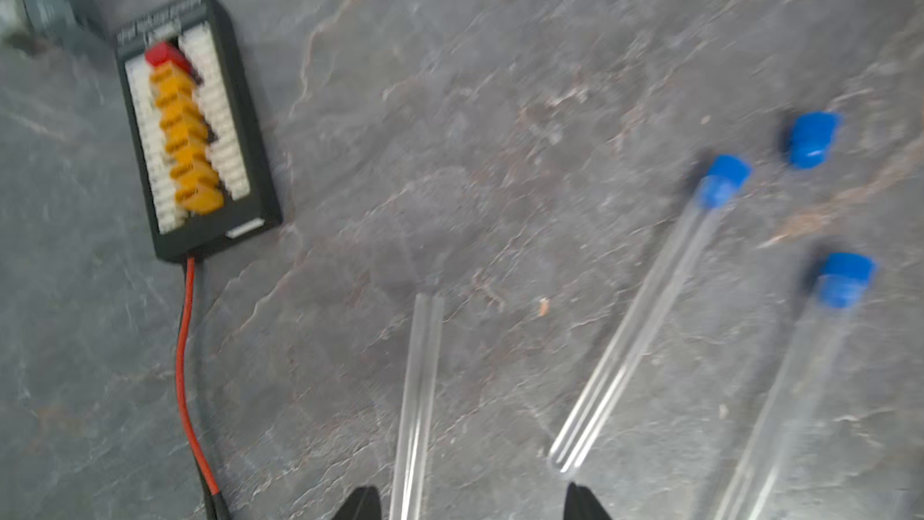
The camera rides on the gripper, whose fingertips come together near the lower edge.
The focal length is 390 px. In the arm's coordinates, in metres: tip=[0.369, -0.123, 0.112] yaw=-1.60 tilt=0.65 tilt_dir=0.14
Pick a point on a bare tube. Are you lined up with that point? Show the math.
Bare tube: pixel (413, 436)
Going straight down, the gripper lands at: (494, 437)
Gap right in the picture ≈ -0.041 m
Gap up in the picture ≈ 0.000 m
Picture right, in the arm's axes = (cos(yaw), sin(yaw)) = (cos(-1.60), sin(-1.60)) = (-0.029, -1.000)
Picture up, in the arm's axes = (-sin(yaw), cos(yaw)) = (1.000, -0.029)
Move = gap right · picture right + gap up · picture up = -0.041 · (-0.029, -1.000) + 0.000 · (1.000, -0.029) = (0.001, 0.041) m
Target = tip + move = (0.369, -0.123) + (0.001, 0.041) = (0.370, -0.082) m
Distance to move = √(0.001² + 0.041²) = 0.041 m
Lined up (within 0.02 m)? 0.041 ≥ 0.02, so no
